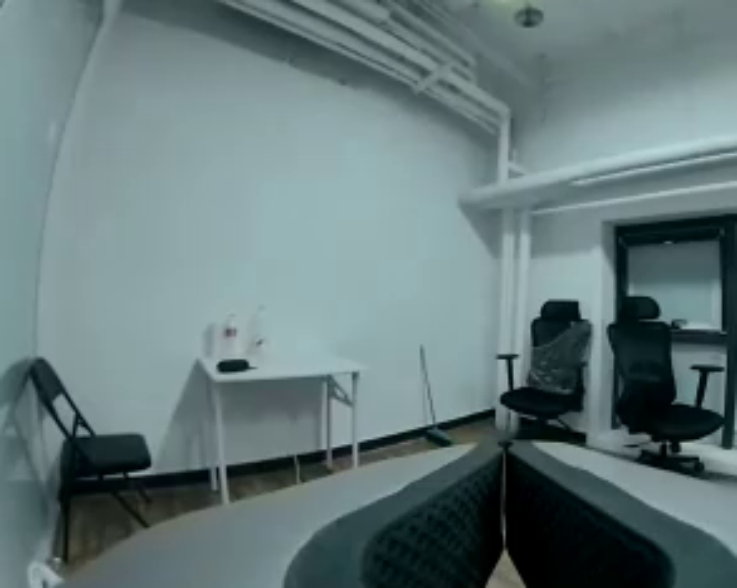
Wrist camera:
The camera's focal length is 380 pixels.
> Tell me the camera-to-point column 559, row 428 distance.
281 centimeters
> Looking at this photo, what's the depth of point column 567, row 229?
284 centimeters
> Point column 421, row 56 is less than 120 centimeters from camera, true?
no
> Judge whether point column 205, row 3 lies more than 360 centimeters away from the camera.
no
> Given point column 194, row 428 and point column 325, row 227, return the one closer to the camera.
point column 194, row 428
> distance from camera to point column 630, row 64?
217 centimeters
